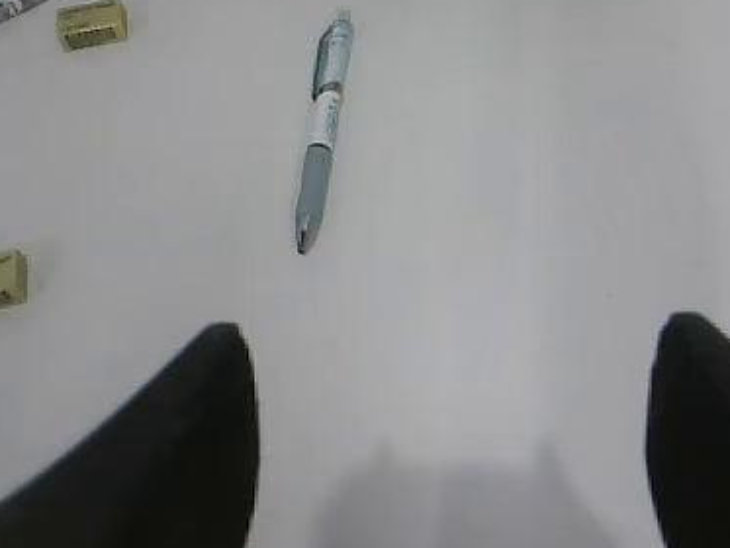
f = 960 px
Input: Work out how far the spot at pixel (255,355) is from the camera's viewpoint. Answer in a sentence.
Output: The range from the camera to the spot at pixel (255,355) is 15.1 inches.
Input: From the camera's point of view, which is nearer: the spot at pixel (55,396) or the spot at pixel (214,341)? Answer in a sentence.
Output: Of the spot at pixel (55,396) and the spot at pixel (214,341), the shallower in depth is the spot at pixel (214,341).
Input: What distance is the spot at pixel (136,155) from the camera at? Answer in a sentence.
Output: The estimated depth of the spot at pixel (136,155) from the camera is 17.5 inches.
